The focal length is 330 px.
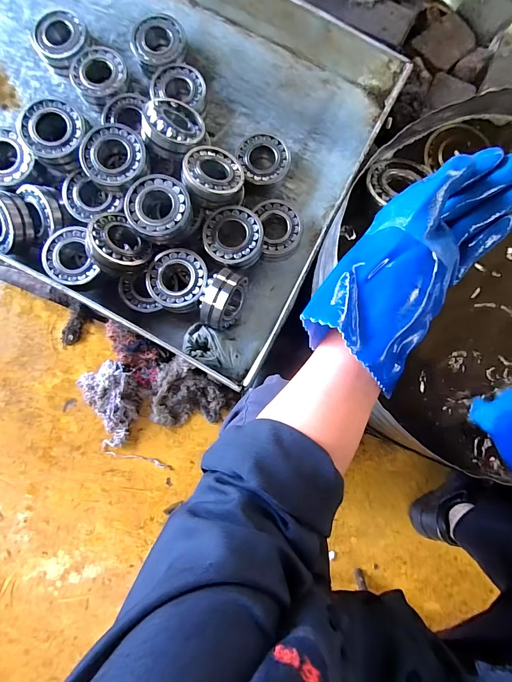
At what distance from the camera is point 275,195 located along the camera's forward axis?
0.719 metres

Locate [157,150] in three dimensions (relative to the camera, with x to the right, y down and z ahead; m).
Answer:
(-0.185, -0.358, 0.626)

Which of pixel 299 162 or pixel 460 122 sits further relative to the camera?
pixel 299 162

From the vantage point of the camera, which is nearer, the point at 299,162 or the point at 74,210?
the point at 74,210

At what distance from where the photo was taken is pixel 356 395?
275 millimetres

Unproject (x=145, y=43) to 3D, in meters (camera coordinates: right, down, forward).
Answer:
(-0.224, -0.605, 0.676)

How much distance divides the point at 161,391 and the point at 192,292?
0.270 metres

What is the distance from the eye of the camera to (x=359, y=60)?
675mm

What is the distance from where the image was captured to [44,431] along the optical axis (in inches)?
31.33

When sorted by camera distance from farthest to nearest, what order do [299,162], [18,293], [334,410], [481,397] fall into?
[18,293] → [299,162] → [481,397] → [334,410]

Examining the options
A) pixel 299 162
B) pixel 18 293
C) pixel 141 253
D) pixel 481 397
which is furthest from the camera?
pixel 18 293

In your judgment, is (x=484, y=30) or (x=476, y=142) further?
(x=484, y=30)

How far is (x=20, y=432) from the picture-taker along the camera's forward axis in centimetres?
80.0

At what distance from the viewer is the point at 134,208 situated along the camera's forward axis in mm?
588

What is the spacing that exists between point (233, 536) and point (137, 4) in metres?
1.000

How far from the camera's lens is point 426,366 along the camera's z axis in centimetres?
51.6

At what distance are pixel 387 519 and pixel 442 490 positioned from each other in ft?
0.476

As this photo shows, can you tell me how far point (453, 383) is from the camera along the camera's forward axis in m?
0.513

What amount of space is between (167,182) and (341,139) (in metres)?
0.408

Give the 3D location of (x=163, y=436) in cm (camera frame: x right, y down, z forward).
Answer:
(-22.3, 23.1, 80.3)

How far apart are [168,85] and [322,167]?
1.173ft

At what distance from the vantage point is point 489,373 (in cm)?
51.8

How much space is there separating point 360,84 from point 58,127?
0.612m
